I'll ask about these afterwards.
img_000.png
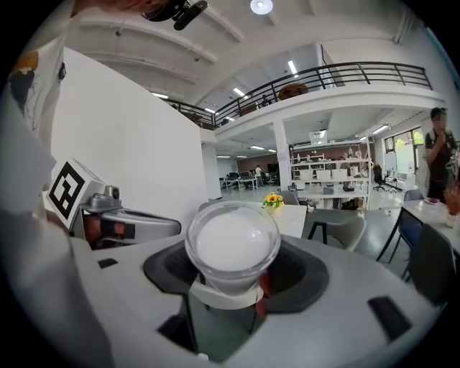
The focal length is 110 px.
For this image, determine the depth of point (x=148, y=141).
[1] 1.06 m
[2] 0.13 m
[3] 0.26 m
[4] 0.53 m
1
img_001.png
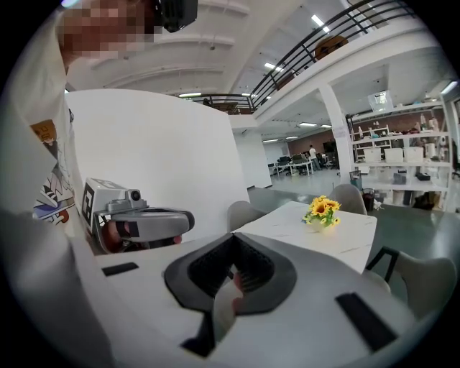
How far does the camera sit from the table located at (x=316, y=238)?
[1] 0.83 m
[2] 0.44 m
2
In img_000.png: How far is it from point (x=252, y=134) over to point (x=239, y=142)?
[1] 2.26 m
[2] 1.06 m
2
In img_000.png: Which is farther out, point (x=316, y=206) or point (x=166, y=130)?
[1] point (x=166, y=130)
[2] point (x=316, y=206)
2
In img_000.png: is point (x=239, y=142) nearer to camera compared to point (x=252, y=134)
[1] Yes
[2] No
2
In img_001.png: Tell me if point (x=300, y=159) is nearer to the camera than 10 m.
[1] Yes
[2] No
1
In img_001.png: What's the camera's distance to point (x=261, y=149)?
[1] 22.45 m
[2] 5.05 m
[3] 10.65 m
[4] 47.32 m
2
